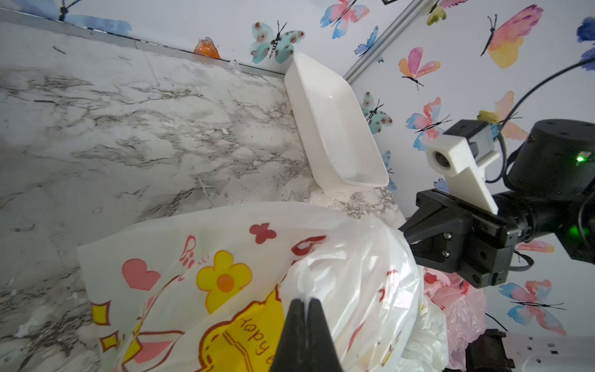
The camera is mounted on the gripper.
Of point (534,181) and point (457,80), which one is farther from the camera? point (457,80)
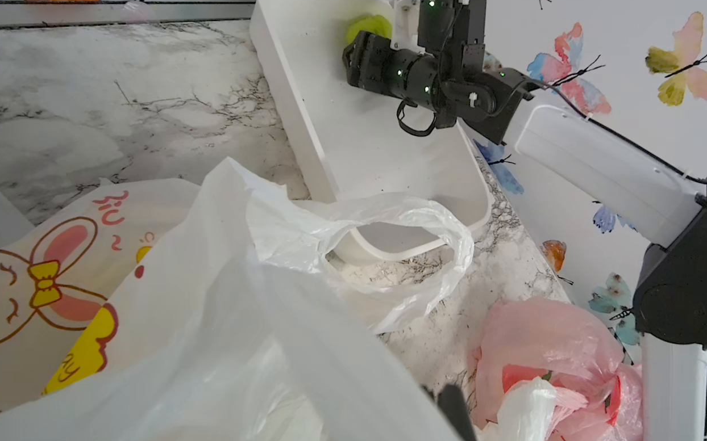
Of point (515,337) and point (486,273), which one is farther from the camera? point (486,273)
